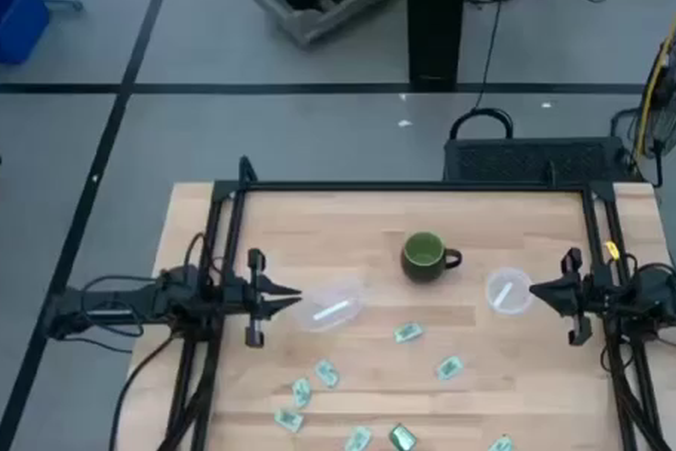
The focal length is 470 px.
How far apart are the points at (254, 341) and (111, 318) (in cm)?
31.7
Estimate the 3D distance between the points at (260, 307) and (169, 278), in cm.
15.7
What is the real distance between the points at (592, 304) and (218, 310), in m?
0.668
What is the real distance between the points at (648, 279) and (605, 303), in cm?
7.7
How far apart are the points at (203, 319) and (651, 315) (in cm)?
84.8
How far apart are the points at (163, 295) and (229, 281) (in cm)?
15.1
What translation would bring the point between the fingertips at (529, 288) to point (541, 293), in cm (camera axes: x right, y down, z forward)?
1.9, 0.7, -0.7
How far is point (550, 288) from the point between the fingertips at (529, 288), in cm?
3.9
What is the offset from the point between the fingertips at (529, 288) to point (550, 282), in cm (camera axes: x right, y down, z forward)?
3.7, -1.1, 0.0
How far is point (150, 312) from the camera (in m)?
0.847
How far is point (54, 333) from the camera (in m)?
0.915
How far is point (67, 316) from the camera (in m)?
0.877
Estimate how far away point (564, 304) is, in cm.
84.6
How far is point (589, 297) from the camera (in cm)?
82.2
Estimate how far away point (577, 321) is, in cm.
82.0
